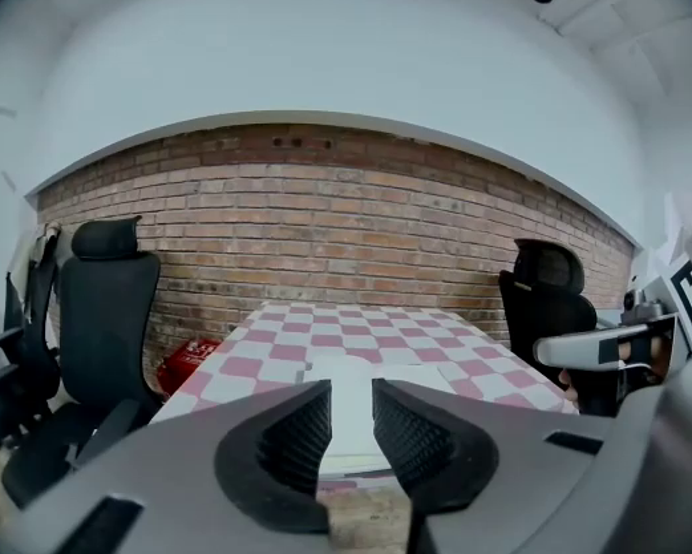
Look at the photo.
Depth of the red brick wall at pixel <328, 233> from the viewer (centimetres)?
roughly 74.3 cm
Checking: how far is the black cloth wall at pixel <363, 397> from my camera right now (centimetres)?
no black cloth wall visible
If I'm looking through this camera, how far away is point <365, 238> (centimetres)?
roughly 75.4 cm
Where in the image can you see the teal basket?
teal basket not found
